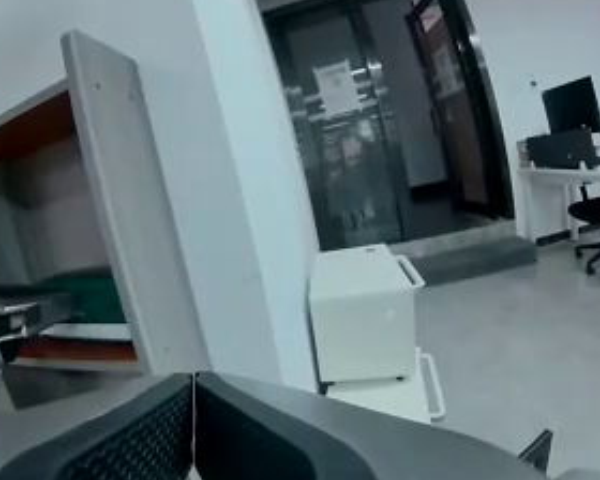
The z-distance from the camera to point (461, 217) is 309cm.
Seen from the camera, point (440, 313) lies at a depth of 220cm.
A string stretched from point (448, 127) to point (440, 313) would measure 171cm.
